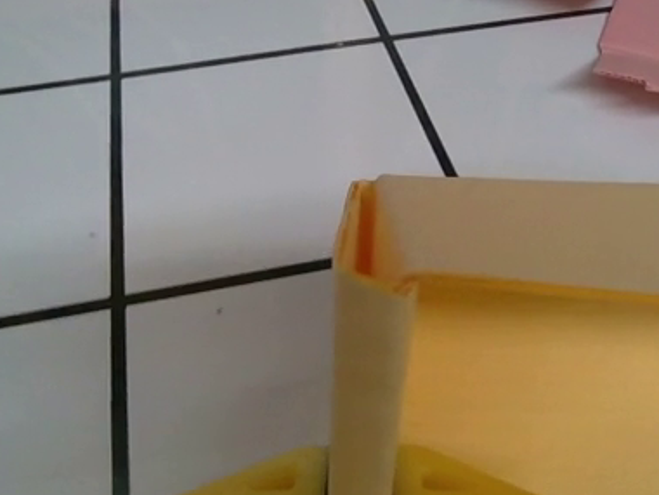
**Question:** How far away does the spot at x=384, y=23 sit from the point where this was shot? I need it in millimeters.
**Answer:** approx. 261 mm

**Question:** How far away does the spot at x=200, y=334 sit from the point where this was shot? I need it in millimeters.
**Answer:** approx. 174 mm

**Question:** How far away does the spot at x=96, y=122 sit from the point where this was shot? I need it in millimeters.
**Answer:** approx. 227 mm

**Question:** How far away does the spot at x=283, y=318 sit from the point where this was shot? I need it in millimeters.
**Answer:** approx. 176 mm

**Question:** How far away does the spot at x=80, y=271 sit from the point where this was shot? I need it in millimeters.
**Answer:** approx. 187 mm

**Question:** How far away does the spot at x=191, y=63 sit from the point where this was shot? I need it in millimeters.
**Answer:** approx. 247 mm

